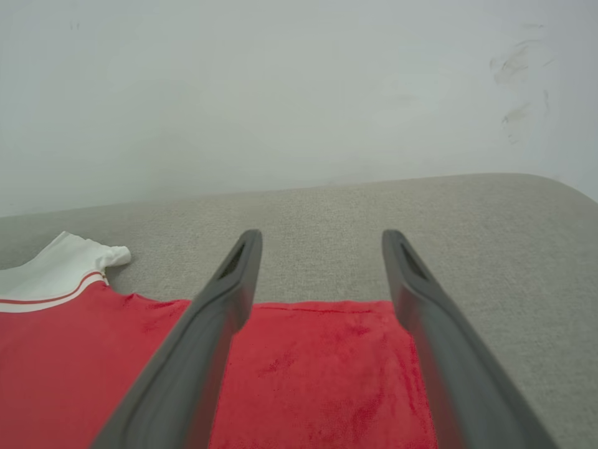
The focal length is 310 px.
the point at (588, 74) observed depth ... 48 cm
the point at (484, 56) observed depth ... 49 cm
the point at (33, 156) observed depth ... 66 cm
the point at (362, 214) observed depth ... 36 cm
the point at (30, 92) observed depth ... 58 cm
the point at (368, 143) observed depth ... 59 cm
